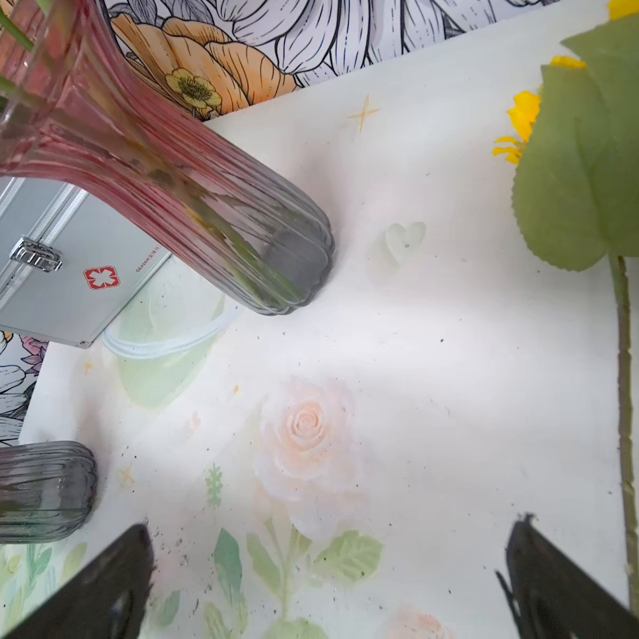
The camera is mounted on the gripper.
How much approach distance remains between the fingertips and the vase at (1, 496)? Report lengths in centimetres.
18.8 centimetres
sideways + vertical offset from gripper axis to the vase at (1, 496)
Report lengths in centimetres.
32.8 centimetres left, 20.7 centimetres down
